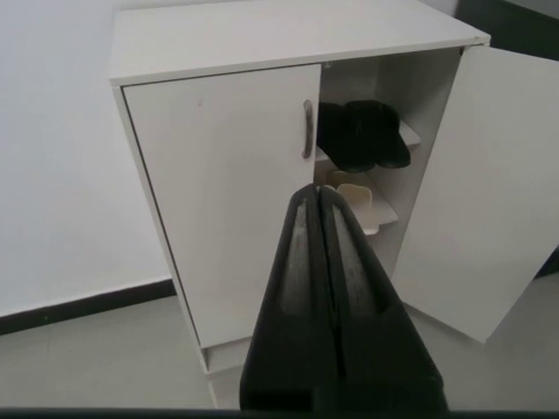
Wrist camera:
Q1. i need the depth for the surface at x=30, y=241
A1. 31.4 in

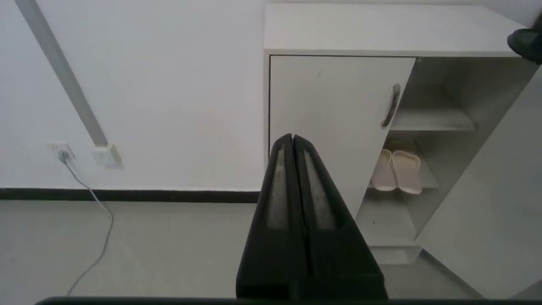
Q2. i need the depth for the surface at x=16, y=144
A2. 34.9 in

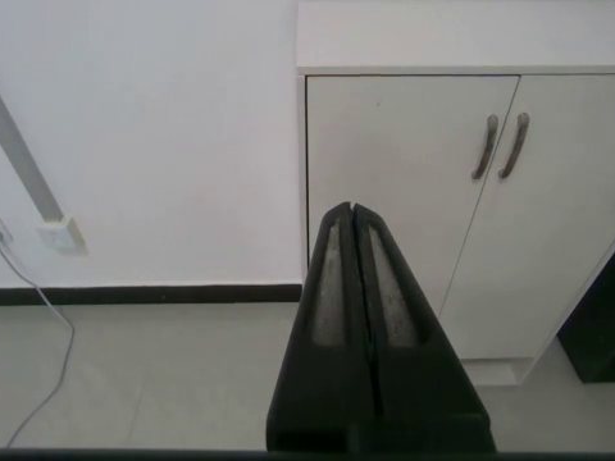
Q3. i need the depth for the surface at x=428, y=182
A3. 20.3 in

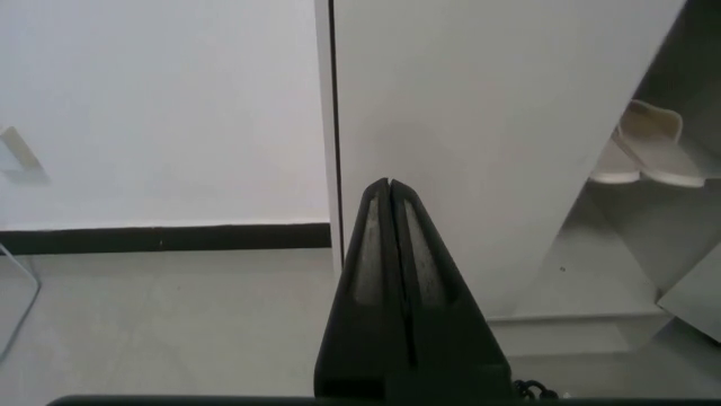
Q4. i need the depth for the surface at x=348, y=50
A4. 8.9 in

